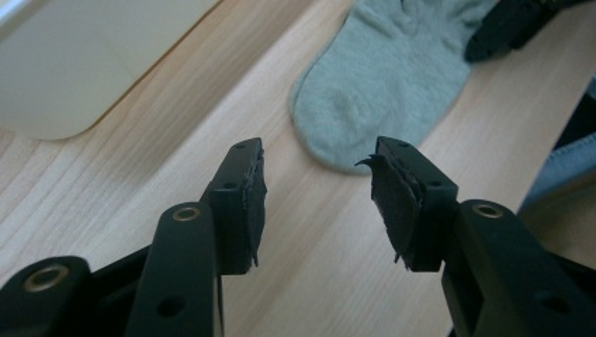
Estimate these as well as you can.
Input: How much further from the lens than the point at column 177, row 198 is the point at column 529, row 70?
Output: 1.6 inches.
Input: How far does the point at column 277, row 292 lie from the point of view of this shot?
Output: 6.1 inches.
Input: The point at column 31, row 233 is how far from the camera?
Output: 5.9 inches.
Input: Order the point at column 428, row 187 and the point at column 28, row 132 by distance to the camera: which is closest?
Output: The point at column 428, row 187.
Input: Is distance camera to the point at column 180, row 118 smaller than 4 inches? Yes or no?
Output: No.
